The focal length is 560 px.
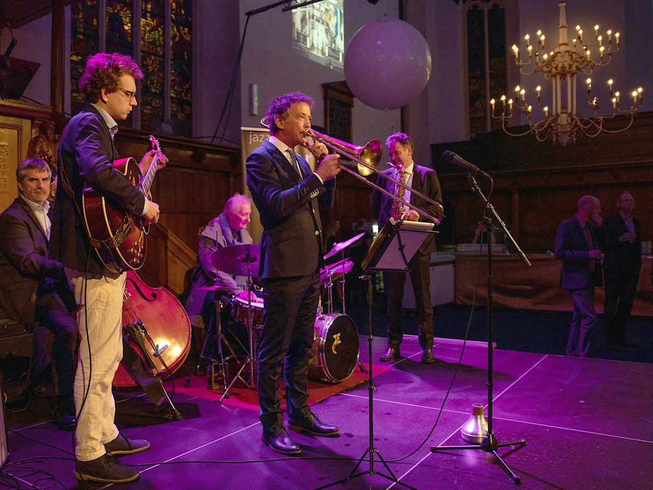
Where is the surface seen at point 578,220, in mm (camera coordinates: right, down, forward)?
(2426, -238, 5499)

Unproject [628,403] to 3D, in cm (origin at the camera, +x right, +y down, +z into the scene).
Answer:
(195, 102, 370)

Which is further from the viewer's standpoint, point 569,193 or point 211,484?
point 569,193

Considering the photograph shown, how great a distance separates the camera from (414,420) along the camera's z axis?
335 centimetres

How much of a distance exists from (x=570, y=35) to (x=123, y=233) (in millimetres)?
16083

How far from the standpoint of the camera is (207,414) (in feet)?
11.5

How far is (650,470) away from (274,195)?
7.10ft

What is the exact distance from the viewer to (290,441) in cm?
283

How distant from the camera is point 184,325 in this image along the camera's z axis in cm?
383

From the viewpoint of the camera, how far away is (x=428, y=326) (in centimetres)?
485

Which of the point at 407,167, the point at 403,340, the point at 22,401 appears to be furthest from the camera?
the point at 403,340

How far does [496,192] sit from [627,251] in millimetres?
7650

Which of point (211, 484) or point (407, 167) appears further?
point (407, 167)

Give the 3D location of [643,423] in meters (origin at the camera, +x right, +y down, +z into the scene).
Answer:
(1.82, 1.03, 3.30)

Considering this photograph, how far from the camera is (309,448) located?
288cm

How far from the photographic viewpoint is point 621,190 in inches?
492

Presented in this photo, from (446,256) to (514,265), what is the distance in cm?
115

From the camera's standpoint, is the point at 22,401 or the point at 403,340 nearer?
the point at 22,401

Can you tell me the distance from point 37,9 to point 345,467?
19.1ft

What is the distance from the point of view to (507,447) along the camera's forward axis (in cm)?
294

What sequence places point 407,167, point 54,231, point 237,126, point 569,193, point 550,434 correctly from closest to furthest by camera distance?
point 54,231 → point 550,434 → point 407,167 → point 237,126 → point 569,193

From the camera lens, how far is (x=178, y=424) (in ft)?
10.9

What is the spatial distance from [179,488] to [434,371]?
2.57 metres
